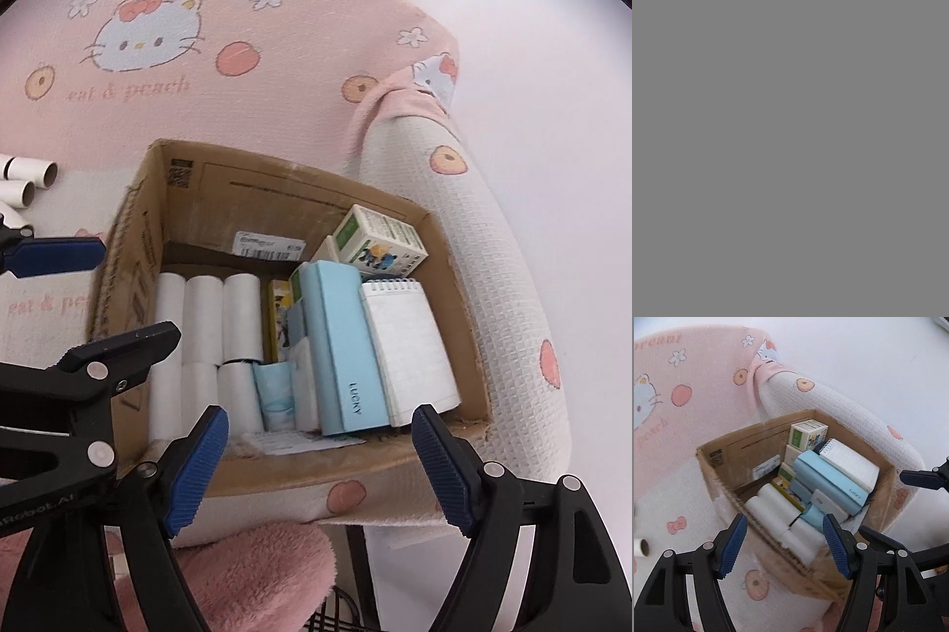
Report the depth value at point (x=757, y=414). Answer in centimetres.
47.7 centimeters.
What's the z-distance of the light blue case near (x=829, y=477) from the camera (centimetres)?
27.4 centimeters.
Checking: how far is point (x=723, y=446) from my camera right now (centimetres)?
21.4 centimeters.
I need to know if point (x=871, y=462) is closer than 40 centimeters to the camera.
Yes.
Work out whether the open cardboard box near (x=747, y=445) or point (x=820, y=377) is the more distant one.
Point (x=820, y=377).
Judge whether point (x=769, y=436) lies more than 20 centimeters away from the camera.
Yes.
